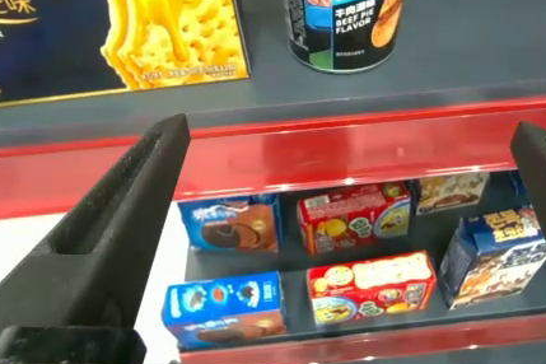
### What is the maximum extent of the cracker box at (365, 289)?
It's 0.141 meters long.

